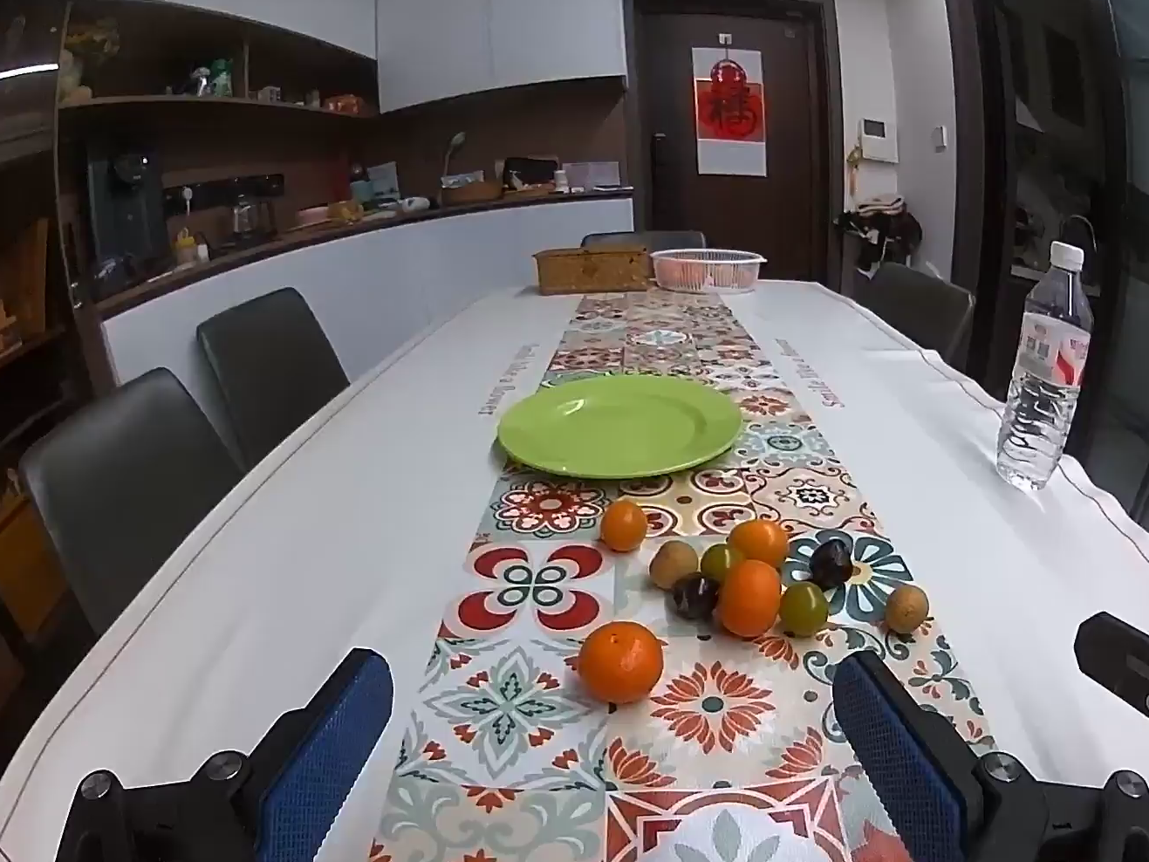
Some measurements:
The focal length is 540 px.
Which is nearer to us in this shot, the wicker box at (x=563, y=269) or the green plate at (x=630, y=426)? The green plate.
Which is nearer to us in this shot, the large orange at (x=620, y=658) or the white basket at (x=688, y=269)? The large orange.
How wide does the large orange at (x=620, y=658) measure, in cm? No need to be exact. Looks like 4 cm.
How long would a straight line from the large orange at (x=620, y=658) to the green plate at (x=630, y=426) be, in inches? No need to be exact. Around 12 in, point to point.
